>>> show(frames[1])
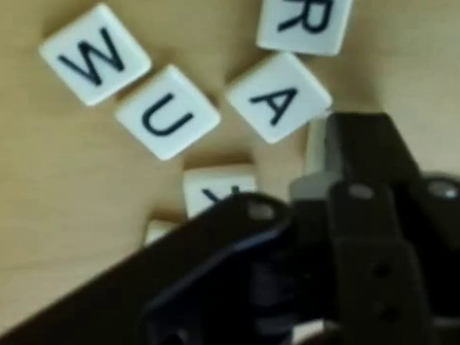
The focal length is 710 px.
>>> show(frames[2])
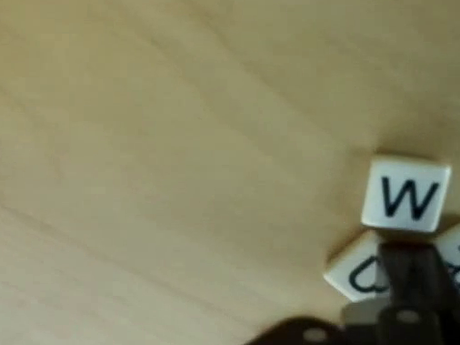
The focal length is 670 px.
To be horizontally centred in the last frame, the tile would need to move left.
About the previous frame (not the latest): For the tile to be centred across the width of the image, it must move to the right.
